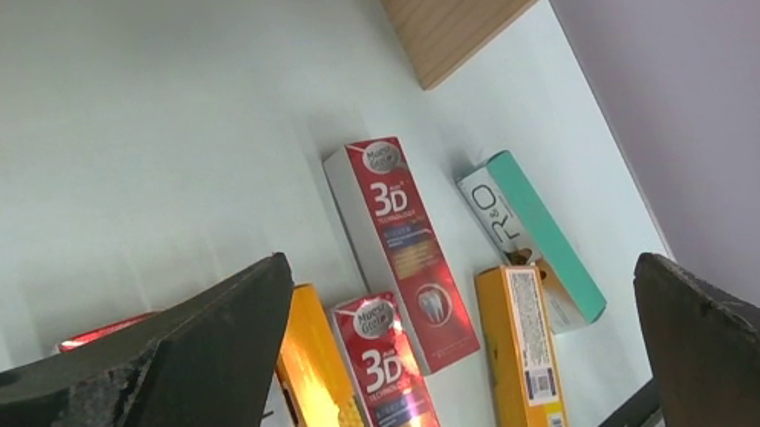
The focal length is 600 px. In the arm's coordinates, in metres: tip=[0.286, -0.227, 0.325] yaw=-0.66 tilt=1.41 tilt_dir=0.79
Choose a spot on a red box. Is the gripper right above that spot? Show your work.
Red box: at (392, 391)
Spot straight below the gripper: (166, 414)
Error right in the picture ≈ 0.142 m
Error up in the picture ≈ 0.024 m
Picture right, in the arm's axes = (cos(yaw), sin(yaw)) = (cos(-0.66), sin(-0.66)) = (0.790, -0.613)
Picture up, in the arm's axes = (-sin(yaw), cos(yaw)) = (0.613, 0.790)
Move = error right × picture right + error up × picture up = 0.142 × (0.790, -0.613) + 0.024 × (0.613, 0.790) = (0.127, -0.068) m
New position = tip + move = (0.286, -0.227) + (0.127, -0.068) = (0.413, -0.295) m
Distance to move = √(0.127² + (-0.068)²) = 0.144 m
Lined up (within 0.02 m)? 0.144 ≥ 0.02, so no
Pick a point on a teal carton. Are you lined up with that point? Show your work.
Teal carton: at (525, 231)
Spot straight below the gripper: (166, 414)
Error right in the picture ≈ 0.272 m
Error up in the picture ≈ 0.182 m
Picture right, in the arm's axes = (cos(yaw), sin(yaw)) = (cos(-0.66), sin(-0.66)) = (0.790, -0.613)
Picture up, in the arm's axes = (-sin(yaw), cos(yaw)) = (0.613, 0.790)
Move = error right × picture right + error up × picture up = 0.272 × (0.790, -0.613) + 0.182 × (0.613, 0.790) = (0.326, -0.023) m
New position = tip + move = (0.286, -0.227) + (0.326, -0.023) = (0.612, -0.250) m
Distance to move = √(0.326² + (-0.023)²) = 0.327 m
Lined up (within 0.02 m)? 0.327 ≥ 0.02, so no
